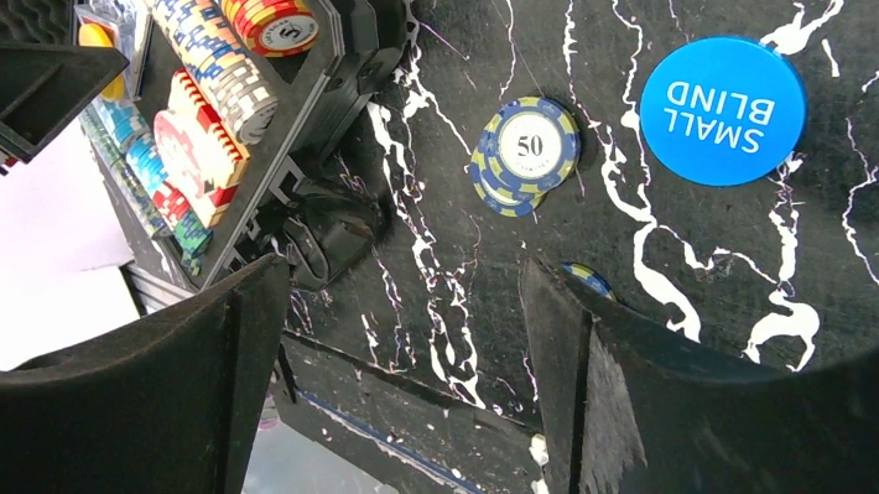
the blue small-blind button sideways correction:
4.1 inches to the right.
depth to the blue small-blind button:
6.8 inches.
